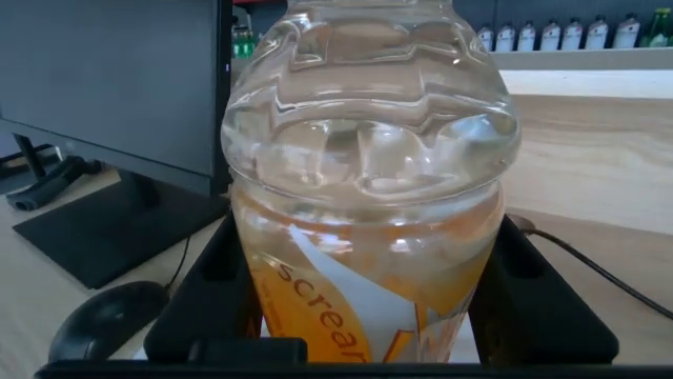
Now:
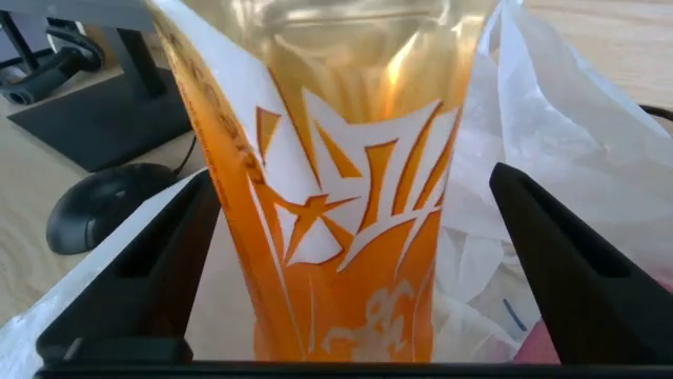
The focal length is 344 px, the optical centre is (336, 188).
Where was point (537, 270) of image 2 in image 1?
on the gripper
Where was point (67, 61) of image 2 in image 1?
[71, 168]
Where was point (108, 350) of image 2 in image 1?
on the gripper
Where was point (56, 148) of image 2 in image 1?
[58, 262]
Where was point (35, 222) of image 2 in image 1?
[36, 341]
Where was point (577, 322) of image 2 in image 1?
on the gripper
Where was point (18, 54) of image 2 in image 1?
[20, 150]
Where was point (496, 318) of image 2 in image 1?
out of view
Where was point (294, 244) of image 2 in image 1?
out of view
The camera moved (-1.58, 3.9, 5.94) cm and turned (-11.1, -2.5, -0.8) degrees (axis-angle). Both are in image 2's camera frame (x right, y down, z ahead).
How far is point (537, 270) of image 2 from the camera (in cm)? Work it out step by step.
Same point in image 1: it moves with the camera, so can't triangulate
Depth ≈ 9.3 cm
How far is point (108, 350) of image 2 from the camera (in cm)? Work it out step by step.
Same point in image 1: it moves with the camera, so can't triangulate
Depth ≈ 5.7 cm
